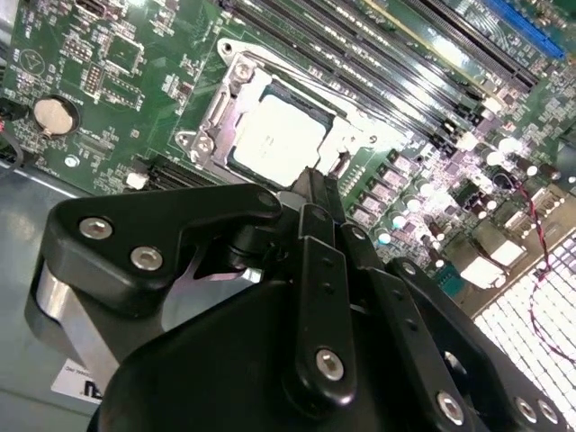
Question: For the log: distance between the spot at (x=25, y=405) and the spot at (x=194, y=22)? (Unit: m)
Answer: I'd say 0.176 m.

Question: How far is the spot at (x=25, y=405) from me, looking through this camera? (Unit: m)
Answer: It's 0.123 m away.

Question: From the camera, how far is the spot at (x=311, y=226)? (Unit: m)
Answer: About 0.112 m from the camera.

